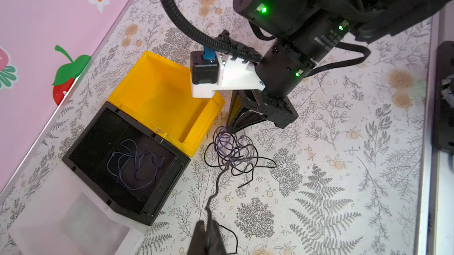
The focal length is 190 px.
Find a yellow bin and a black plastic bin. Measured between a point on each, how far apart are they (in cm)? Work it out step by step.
Yellow bin: pixel (151, 95), depth ≈ 42.0 cm
Black plastic bin: pixel (111, 127), depth ≈ 37.5 cm
Difference in the image plane ≈ 9.0 cm
Depth difference = 42.0 − 37.5 = 4.5 cm
Total distance = √(difference in the image plane² + depth difference²) = √(9.0² + 4.5²) = 10.1 cm
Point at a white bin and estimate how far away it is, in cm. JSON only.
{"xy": [77, 242], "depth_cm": 34.7}
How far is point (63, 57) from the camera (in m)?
0.46
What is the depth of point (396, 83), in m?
0.34
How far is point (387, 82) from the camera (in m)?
0.34
